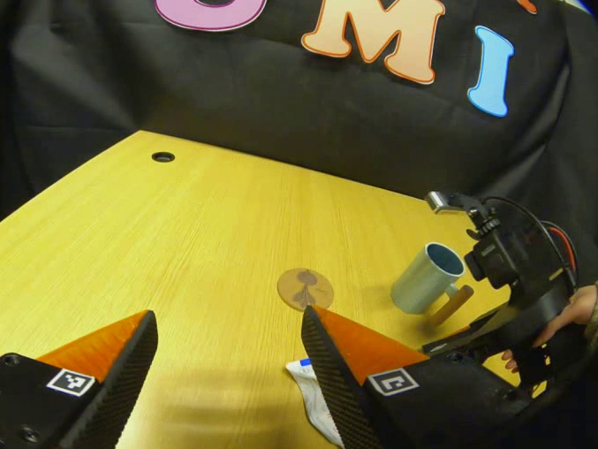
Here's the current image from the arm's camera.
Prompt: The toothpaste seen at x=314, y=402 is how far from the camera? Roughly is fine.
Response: The camera is 9 in from the toothpaste seen at x=314, y=402.

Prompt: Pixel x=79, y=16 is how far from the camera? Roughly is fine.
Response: The camera is 13 in from pixel x=79, y=16.

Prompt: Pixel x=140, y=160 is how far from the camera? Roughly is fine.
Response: The camera is 20 in from pixel x=140, y=160.

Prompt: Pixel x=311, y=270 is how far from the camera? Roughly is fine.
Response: The camera is 16 in from pixel x=311, y=270.

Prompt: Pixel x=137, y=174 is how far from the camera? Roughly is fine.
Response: The camera is 18 in from pixel x=137, y=174.

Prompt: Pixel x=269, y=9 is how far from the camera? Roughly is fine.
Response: The camera is 17 in from pixel x=269, y=9.

